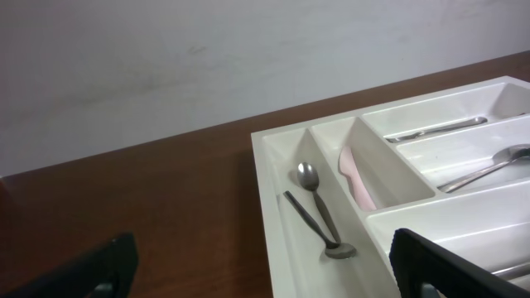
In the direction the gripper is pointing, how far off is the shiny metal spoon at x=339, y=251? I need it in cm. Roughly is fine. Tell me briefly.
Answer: The shiny metal spoon at x=339, y=251: 13 centimetres.
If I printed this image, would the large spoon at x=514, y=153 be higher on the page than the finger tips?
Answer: Yes.
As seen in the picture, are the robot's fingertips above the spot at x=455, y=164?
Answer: No.
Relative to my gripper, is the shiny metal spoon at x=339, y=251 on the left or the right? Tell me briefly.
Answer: That's right.
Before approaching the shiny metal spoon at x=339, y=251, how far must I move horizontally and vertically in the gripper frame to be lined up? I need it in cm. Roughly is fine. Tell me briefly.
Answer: You'd move 8 centimetres right and 14 centimetres down.
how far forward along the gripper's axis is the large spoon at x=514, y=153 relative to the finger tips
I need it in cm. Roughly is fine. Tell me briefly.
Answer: Estimated 24 centimetres.
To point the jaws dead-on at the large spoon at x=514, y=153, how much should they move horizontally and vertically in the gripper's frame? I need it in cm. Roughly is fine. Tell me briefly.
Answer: You'd move 32 centimetres right and 8 centimetres down.
